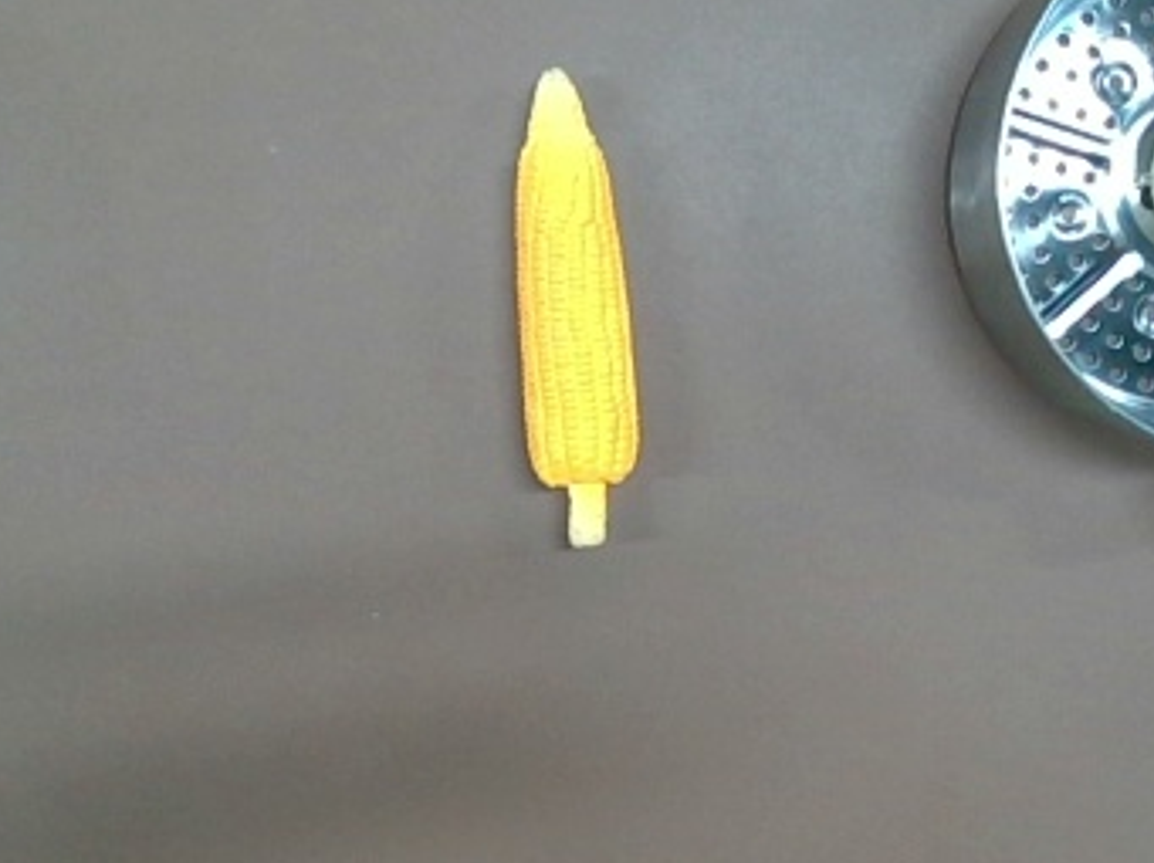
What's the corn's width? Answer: 2.0 inches
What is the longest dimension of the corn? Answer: 8.3 inches
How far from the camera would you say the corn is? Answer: 22.2 inches
